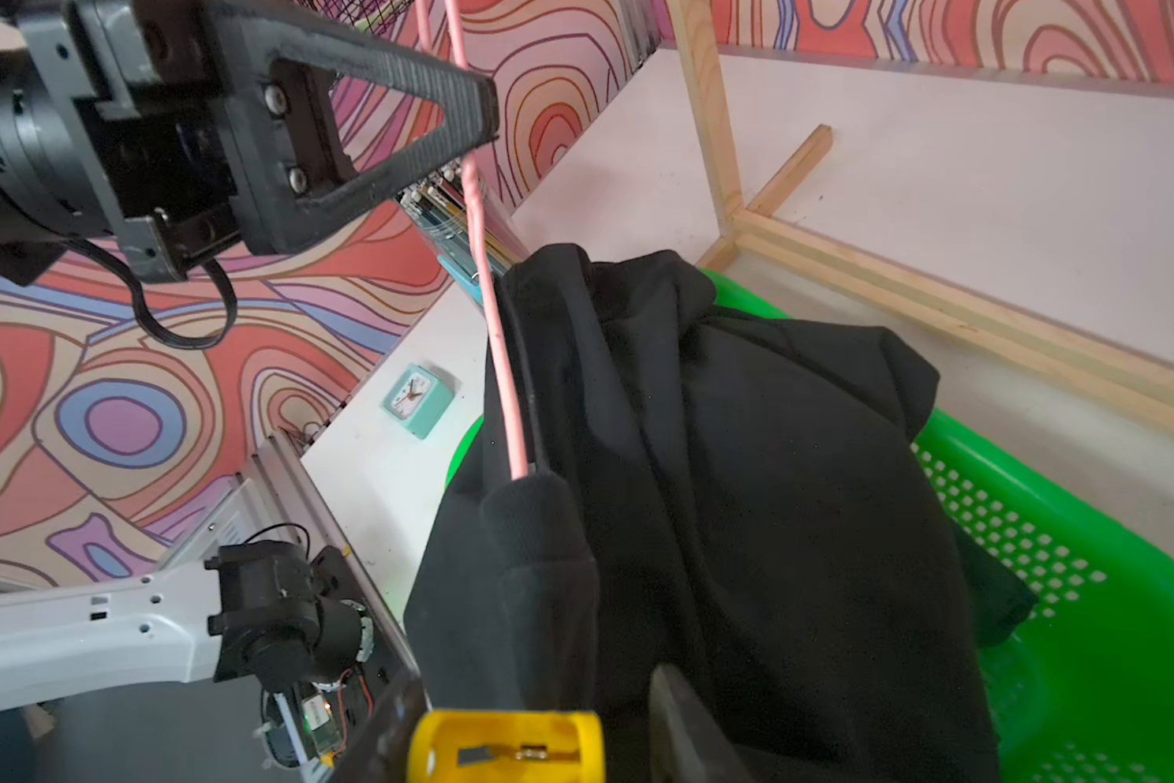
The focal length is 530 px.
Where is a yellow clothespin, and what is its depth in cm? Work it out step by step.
Position in the image: (500, 736)
Edge pixels: (408, 765), (604, 768)
Size in the image = √((604 - 408)² + (768 - 765)²) = 196 px
True size ≈ 2.8 cm
Depth = focal length × true size / size in the image = 530 × 2.8 / 196 = 7.6 cm
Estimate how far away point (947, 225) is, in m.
0.444
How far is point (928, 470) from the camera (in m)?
0.298
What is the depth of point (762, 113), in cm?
59.7
